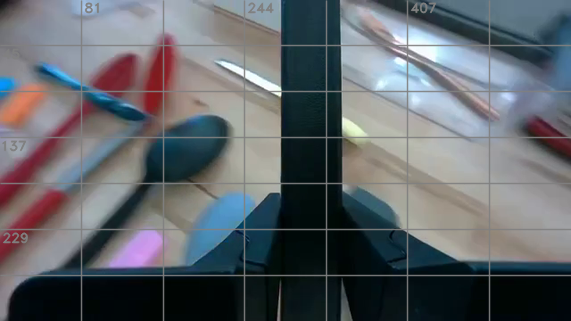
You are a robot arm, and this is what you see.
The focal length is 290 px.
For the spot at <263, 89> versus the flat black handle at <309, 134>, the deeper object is the spot at <263, 89>.
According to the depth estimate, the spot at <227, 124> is 0.338 m from the camera.
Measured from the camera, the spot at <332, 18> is 0.096 m away.
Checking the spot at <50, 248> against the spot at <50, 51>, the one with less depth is the spot at <50, 248>.
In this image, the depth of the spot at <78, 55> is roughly 0.393 m.
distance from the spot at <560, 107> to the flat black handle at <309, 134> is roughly 0.324 m
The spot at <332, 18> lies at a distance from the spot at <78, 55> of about 0.431 m.
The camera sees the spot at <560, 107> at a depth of 0.280 m.
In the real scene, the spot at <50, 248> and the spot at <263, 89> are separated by 0.279 m, point to point.
